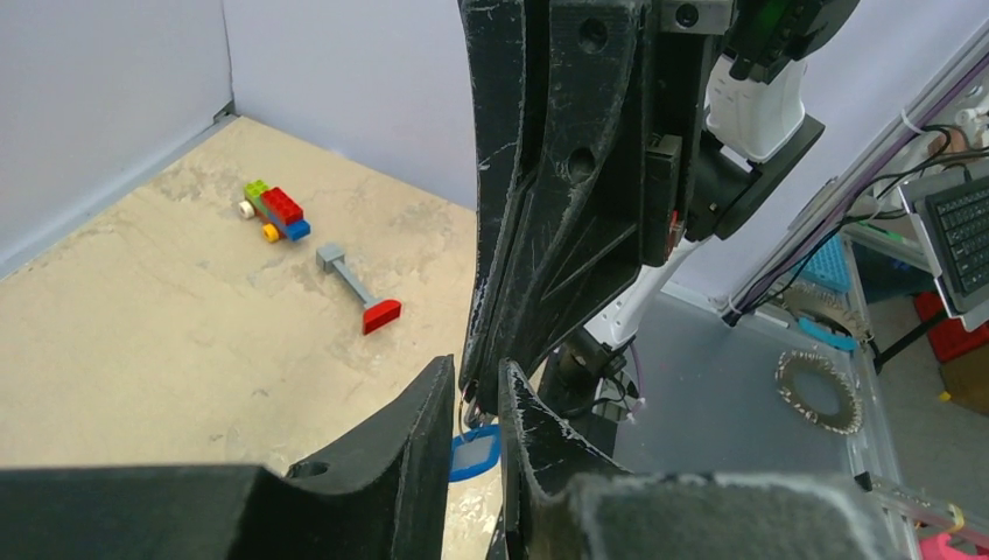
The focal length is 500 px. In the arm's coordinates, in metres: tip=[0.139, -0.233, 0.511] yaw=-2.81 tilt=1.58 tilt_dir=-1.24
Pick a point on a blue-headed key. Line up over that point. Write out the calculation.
Blue-headed key: pixel (476, 452)
Going straight down, the gripper lands at: (473, 372)
Gap right in the picture ≈ 0.007 m
Gap up in the picture ≈ -0.012 m
Picture right, in the arm's axes = (cos(yaw), sin(yaw)) = (cos(-2.81), sin(-2.81)) = (-0.946, -0.326)
Picture up, in the arm's axes = (-sin(yaw), cos(yaw)) = (0.326, -0.946)
Move = gap right * picture right + gap up * picture up = 0.007 * (-0.946, -0.326) + (-0.012) * (0.326, -0.946) = (-0.011, 0.009) m
New position = tip + move = (0.139, -0.233) + (-0.011, 0.009) = (0.128, -0.224) m
Length of the move = sqrt((-0.011)^2 + 0.009^2) = 0.014 m
Already lined up (within 0.02 m)? 0.014 < 0.02, so yes
